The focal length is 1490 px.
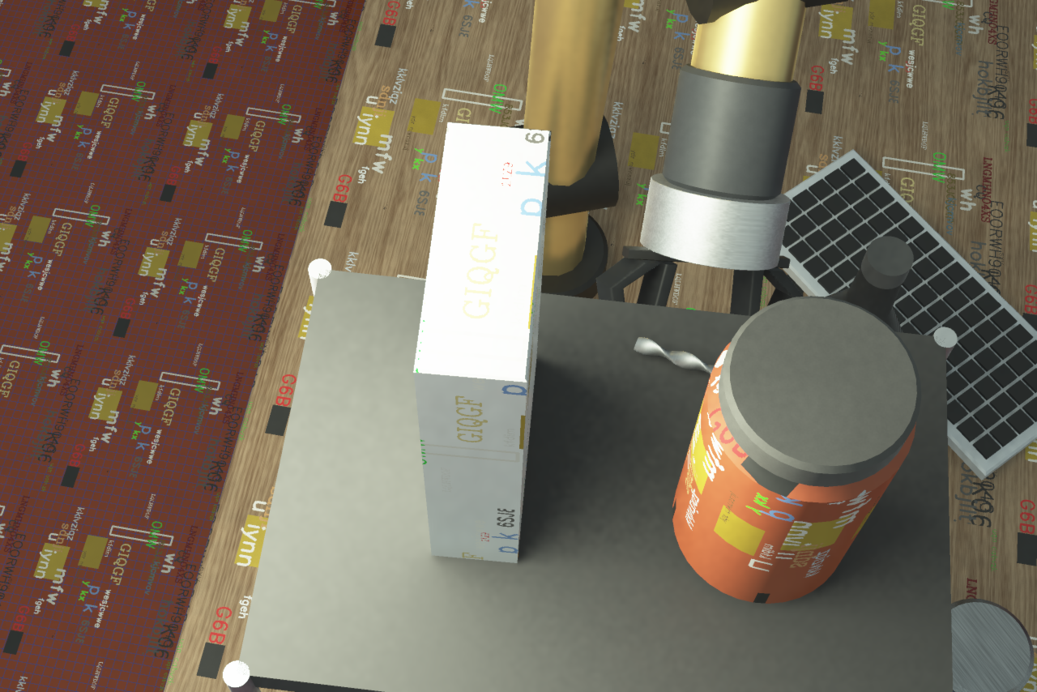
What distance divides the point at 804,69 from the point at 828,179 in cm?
13.7

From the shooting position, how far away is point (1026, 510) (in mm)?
1201

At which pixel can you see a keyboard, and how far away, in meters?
[923,304], 1.268 meters

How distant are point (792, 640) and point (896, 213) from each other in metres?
0.786

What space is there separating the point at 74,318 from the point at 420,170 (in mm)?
981

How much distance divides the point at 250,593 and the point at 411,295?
0.560m

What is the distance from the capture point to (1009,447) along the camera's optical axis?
121.1cm

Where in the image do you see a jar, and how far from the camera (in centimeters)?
[794,446], 48.6 centimeters

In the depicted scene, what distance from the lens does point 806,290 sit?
4.214ft

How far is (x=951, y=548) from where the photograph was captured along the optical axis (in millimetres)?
1184

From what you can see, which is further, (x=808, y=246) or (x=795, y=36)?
(x=808, y=246)

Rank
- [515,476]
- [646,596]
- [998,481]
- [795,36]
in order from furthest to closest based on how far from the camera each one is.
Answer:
[998,481] > [795,36] > [646,596] > [515,476]

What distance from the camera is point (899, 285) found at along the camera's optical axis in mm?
970

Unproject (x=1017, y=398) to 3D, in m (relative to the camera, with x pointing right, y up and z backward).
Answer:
(0.413, -0.043, -1.228)

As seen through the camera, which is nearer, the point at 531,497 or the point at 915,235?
the point at 531,497

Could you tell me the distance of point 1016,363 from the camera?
1243 mm

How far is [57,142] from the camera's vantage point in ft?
7.503

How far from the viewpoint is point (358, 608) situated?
0.597 metres

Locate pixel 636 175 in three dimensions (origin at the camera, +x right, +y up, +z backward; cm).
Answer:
(10.7, 15.4, -134.4)
